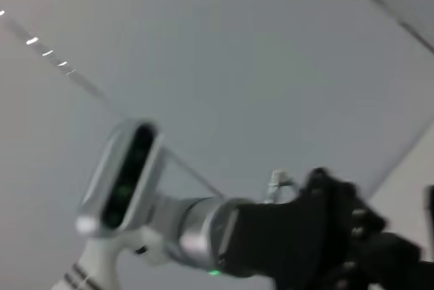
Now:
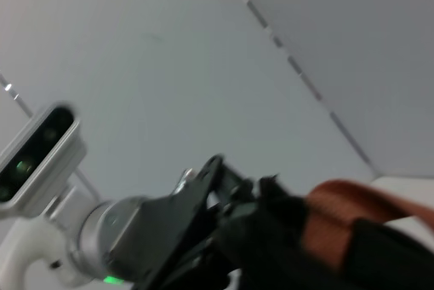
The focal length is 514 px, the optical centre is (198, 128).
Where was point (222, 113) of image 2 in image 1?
[286, 51]
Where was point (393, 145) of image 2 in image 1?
out of view
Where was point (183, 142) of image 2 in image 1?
[251, 89]
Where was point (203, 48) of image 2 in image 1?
out of view
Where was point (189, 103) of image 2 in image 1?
[249, 48]
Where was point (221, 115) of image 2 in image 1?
[286, 53]
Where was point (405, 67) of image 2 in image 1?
out of view
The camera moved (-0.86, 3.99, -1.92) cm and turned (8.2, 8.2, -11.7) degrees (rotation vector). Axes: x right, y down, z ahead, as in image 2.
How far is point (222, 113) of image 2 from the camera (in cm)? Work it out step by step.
In image 1: (286, 51)
Lens distortion: small
With the camera's turn undone = (286, 51) rotated by (-8.2, -8.2, 11.7) degrees = (218, 137)
Shift in y = 137 − 113 = 24 px
Pixels from centre = 137 − 128 = 9 px
Depth = (focal length × move down − pixels from centre × move ahead) / shift = (514 × 3.99 − 9 × (-1.92)) / 24 = (2050.86 − (-17.28)) / 24 = 2068.14 / 24 = 86.2 cm
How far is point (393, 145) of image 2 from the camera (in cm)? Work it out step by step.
In image 1: out of view, so can't triangulate
Estimated depth ≈ 80.0 cm
